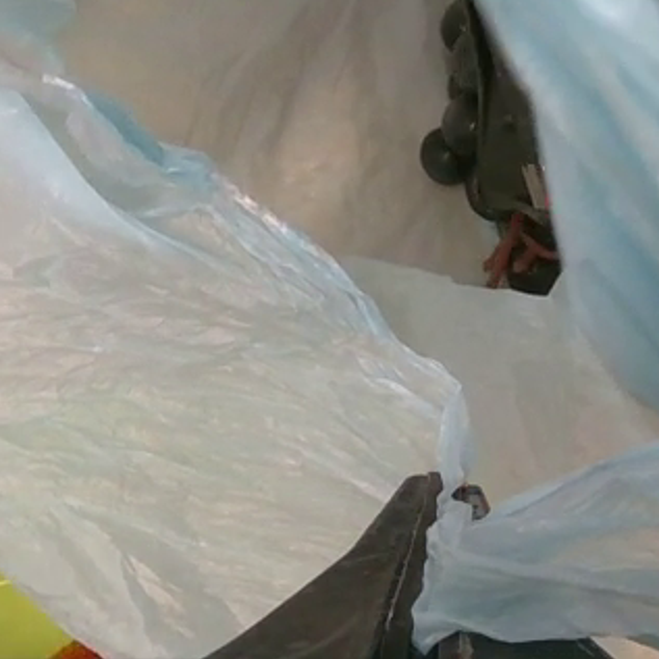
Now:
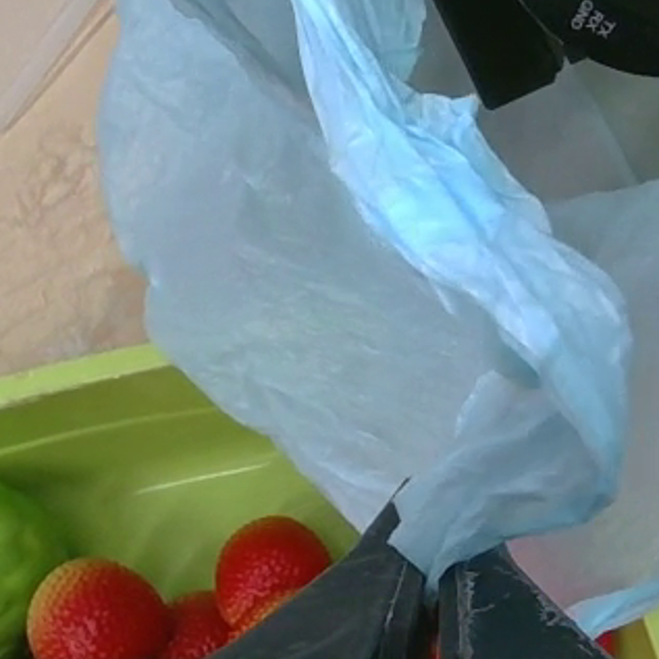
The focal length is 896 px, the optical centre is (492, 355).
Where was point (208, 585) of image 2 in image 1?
out of view
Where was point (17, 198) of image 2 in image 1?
out of view
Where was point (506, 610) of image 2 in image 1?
on the gripper
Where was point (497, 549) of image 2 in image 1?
on the gripper
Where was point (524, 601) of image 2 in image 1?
on the gripper
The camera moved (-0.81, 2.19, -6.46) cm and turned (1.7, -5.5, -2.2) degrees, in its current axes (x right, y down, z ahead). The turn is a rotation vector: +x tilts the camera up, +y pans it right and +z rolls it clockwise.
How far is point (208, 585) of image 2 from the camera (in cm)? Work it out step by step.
Match in image 1: out of view, so can't triangulate
Estimated depth ≈ 31.7 cm
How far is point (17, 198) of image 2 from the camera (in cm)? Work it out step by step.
Match in image 1: out of view, so can't triangulate
Estimated depth ≈ 35.3 cm
